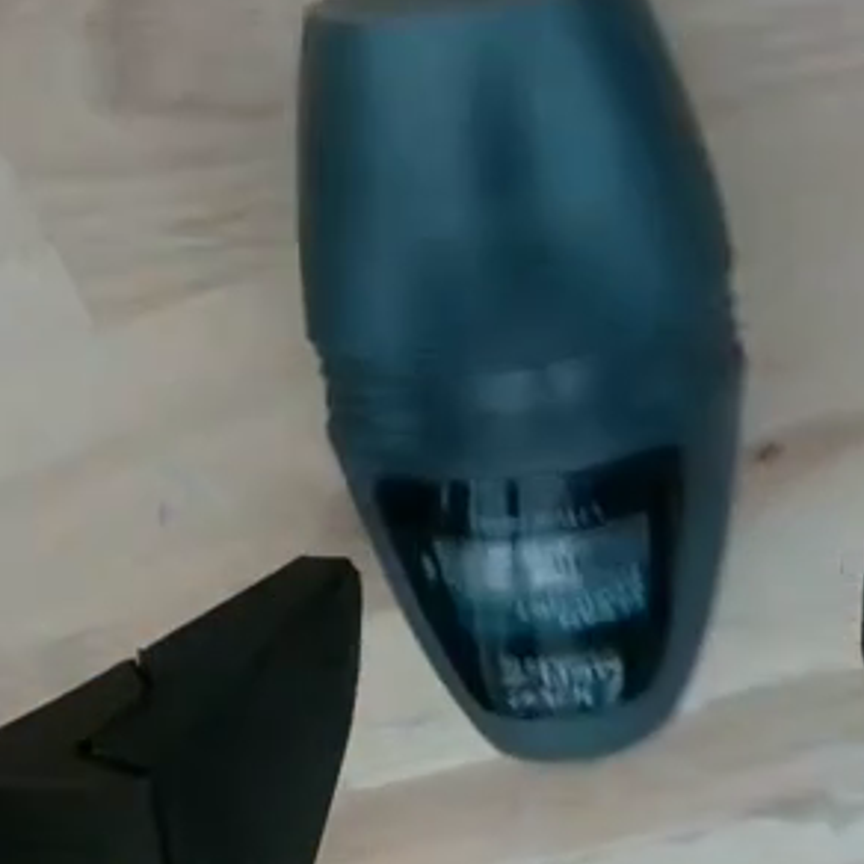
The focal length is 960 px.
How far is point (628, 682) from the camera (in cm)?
12.3
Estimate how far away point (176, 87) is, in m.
0.13
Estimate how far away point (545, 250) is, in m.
0.10
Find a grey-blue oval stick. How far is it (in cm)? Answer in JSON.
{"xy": [528, 335], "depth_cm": 10.3}
